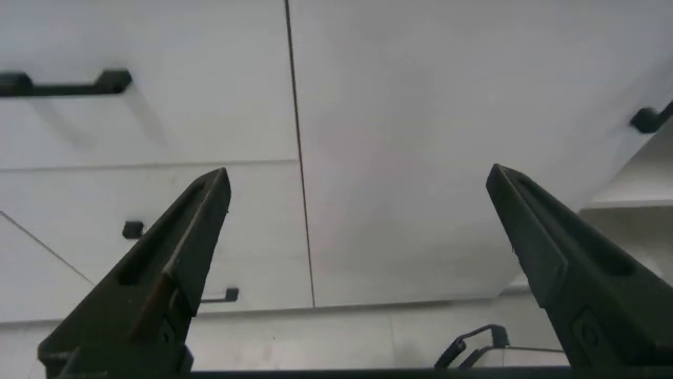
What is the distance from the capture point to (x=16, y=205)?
40.8cm

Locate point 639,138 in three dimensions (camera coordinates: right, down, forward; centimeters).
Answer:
(34.1, -6.2, 38.4)

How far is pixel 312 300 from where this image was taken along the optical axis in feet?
2.25

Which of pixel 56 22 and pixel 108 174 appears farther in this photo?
pixel 108 174

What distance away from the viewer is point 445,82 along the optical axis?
0.31m

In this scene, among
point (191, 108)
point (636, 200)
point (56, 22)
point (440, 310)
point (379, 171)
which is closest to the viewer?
point (56, 22)

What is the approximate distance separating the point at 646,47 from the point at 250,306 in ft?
2.26

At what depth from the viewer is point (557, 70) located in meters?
0.31

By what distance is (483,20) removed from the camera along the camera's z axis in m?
0.27

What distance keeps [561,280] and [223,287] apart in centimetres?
60.6

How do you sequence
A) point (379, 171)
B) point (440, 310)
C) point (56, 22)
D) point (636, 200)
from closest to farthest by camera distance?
1. point (56, 22)
2. point (379, 171)
3. point (636, 200)
4. point (440, 310)

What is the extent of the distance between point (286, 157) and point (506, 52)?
227 millimetres

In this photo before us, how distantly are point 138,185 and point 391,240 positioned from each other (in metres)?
0.34

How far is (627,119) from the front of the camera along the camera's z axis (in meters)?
0.36

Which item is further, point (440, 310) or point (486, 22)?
point (440, 310)

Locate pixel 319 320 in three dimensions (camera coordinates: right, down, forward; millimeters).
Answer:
(-39, 297, 805)

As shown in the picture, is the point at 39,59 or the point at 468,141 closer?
the point at 39,59

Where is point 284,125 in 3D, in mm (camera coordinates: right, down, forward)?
(-50, -66, 336)

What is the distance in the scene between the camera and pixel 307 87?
304 mm

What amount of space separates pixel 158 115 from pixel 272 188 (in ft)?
0.48

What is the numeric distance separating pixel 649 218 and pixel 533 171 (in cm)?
57.8

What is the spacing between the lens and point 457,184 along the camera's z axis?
425mm

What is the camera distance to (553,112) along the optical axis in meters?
0.34
